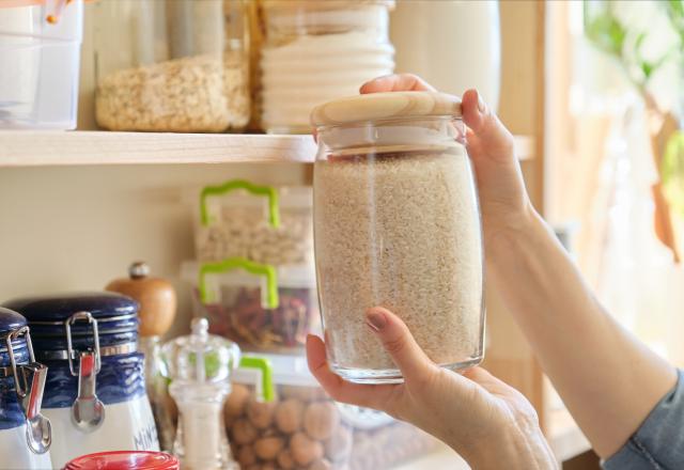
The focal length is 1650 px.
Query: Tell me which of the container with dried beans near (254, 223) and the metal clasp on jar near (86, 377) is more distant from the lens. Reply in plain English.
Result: The container with dried beans, by depth.
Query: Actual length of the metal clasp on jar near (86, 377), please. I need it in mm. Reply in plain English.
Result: 86 mm, roughly.
